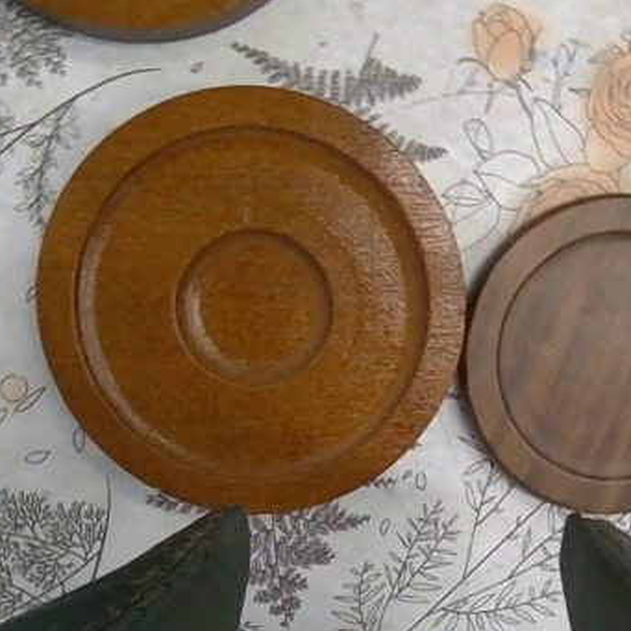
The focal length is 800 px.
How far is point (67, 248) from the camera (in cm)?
19.8
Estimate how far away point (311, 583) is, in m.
0.231
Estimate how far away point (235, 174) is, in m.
0.202
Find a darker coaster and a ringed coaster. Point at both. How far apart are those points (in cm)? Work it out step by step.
Darker coaster: at (615, 350), depth ≈ 22.5 cm
Ringed coaster: at (252, 295), depth ≈ 21.0 cm
Gap in the image plane ≈ 10.0 cm
Depth gap = 22.5 - 21.0 = 1.5 cm
Straight-line distance = sqrt(gap in the image plane^2 + depth gap^2) = sqrt(10.0^2 + 1.5^2) = 10.1 cm
